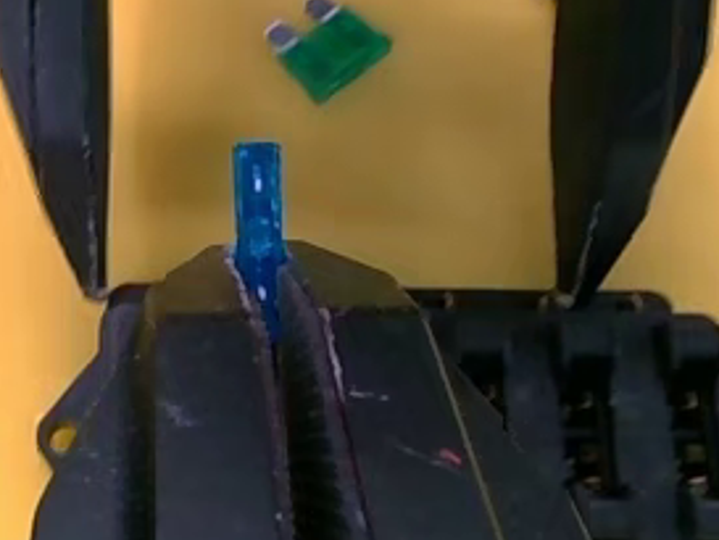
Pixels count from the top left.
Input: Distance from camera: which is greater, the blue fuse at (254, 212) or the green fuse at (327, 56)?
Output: The green fuse.
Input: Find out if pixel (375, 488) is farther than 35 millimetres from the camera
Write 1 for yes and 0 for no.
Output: 1
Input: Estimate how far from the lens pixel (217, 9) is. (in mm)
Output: 197 millimetres.
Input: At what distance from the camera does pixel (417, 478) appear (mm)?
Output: 69 millimetres.
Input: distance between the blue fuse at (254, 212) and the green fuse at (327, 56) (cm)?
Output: 10.0 centimetres.
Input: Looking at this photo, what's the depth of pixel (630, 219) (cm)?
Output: 16.3 centimetres.
